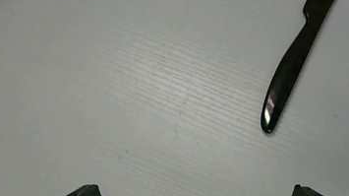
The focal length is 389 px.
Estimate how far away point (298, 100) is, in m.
0.288
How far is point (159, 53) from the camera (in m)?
0.321
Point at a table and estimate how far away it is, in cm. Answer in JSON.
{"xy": [178, 103], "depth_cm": 30.8}
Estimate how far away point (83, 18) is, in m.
0.345
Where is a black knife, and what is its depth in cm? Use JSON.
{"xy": [305, 43], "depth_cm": 29.3}
